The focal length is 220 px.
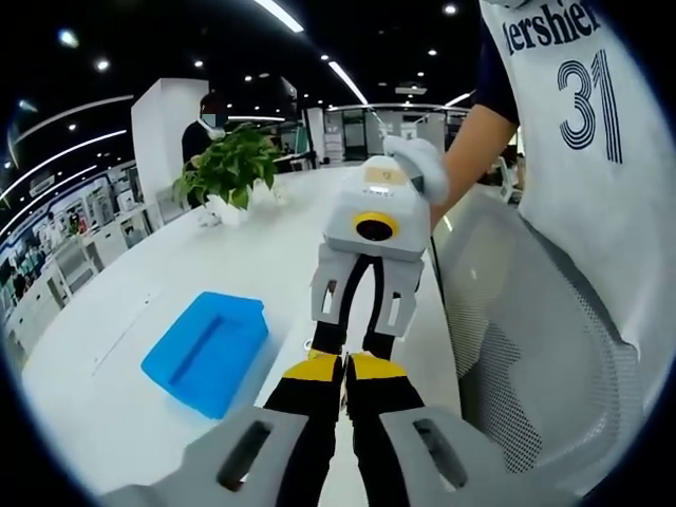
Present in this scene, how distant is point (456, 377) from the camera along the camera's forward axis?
0.209 meters

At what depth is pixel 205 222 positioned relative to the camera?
2.487ft

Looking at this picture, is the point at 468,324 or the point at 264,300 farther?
the point at 264,300

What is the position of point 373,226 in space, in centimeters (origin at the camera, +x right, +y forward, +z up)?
(1.8, 12.9, 1.6)

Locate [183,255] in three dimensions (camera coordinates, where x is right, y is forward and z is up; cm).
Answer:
(-47.8, 54.9, -0.4)

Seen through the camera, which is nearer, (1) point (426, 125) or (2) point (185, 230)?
(2) point (185, 230)

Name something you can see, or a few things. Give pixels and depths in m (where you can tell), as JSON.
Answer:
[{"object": "mesh chair", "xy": [528, 350]}, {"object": "green plant", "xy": [227, 163], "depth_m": 0.558}]

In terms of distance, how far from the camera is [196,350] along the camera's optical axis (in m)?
0.252

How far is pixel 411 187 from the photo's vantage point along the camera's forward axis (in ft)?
0.403

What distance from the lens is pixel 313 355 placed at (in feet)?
0.479

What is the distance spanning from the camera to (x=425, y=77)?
11.630 feet

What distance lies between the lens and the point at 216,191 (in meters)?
0.573

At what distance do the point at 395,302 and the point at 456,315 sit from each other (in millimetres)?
202

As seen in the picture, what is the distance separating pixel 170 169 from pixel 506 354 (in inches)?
133.33

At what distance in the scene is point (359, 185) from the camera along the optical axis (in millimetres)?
122

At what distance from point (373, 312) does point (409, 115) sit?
6.500m

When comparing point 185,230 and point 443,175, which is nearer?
point 443,175

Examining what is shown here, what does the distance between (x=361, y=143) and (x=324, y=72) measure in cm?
261.8
